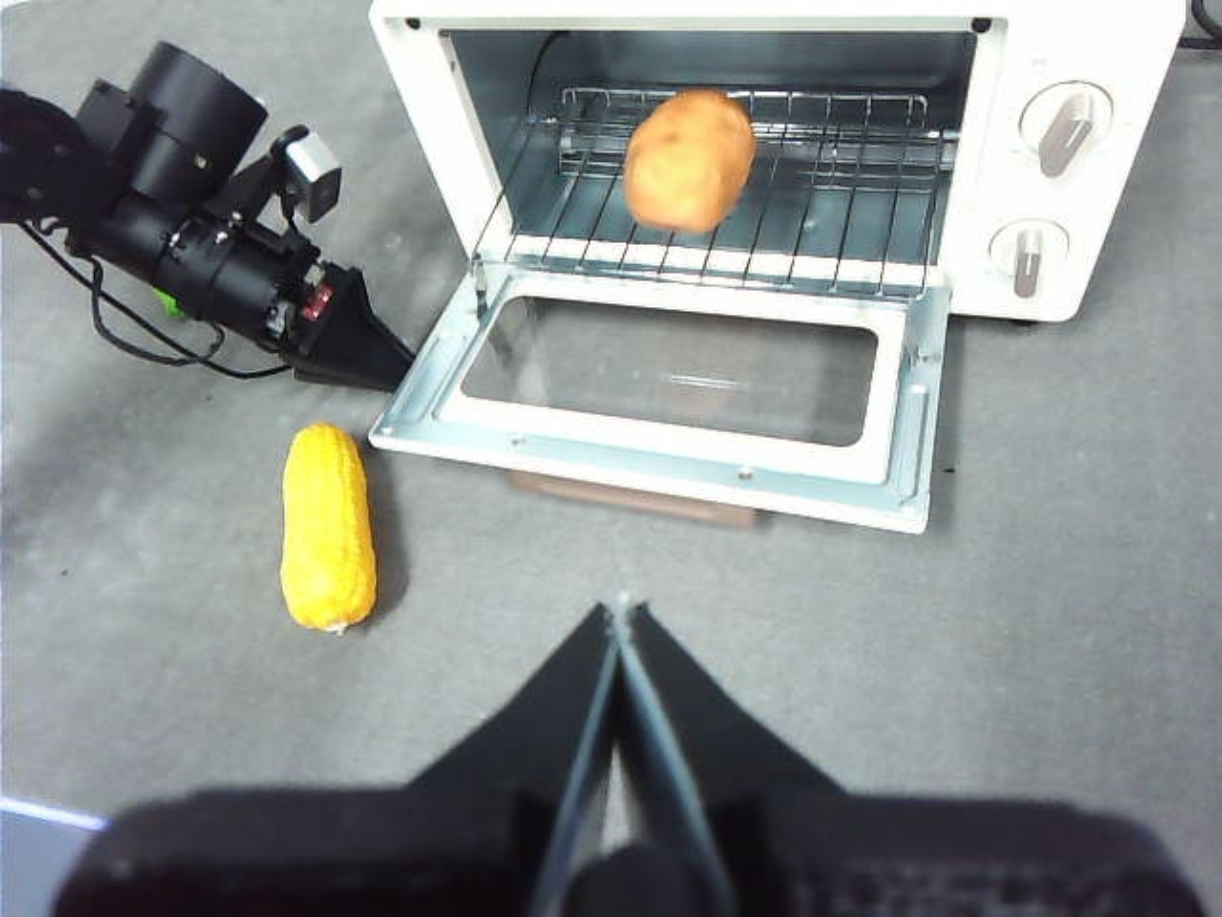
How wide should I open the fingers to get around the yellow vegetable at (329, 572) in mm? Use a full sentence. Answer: To grasp the yellow vegetable at (329, 572), the gripper must open about 42mm.
